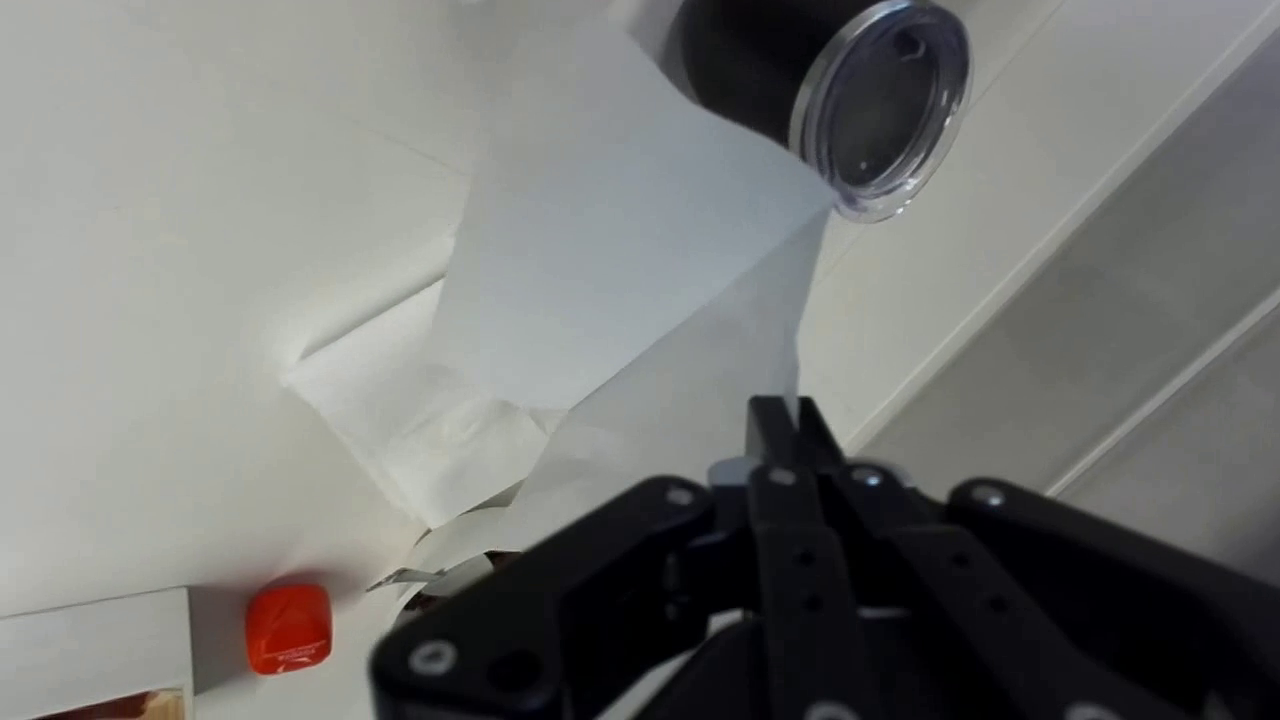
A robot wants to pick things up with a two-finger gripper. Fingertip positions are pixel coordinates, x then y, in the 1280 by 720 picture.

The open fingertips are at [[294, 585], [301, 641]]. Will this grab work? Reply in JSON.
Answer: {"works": true}

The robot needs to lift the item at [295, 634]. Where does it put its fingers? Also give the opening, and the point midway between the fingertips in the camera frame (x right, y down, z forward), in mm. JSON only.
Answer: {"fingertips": [[217, 633], [353, 598]], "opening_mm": 80, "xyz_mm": [-234, 166, 480]}

